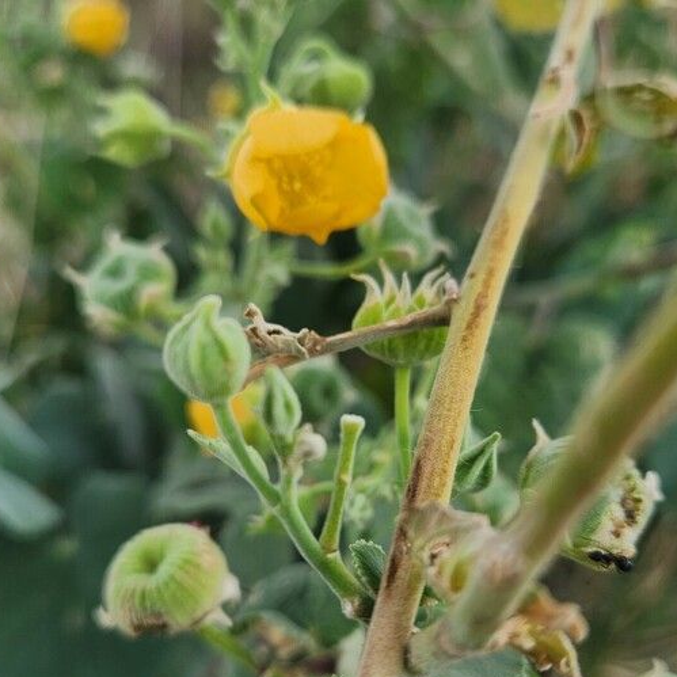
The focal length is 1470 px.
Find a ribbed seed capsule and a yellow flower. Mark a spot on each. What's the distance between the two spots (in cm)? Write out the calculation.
Ribbed seed capsule: at (167, 582), depth ≈ 18.8 cm
Yellow flower: at (307, 171), depth ≈ 19.2 cm
Gap in the image plane ≈ 5.6 cm
Depth gap = 19.2 - 18.8 = 0.4 cm
Total distance = √(gap in the image plane² + depth gap²) = √(5.6² + 0.4²) = 5.6 cm
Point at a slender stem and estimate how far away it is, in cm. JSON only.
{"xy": [358, 338], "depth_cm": 16.7}
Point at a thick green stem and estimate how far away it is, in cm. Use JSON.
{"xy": [286, 512], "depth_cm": 16.3}
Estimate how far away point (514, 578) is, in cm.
13.1
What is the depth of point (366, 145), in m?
0.196
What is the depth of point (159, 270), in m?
0.232
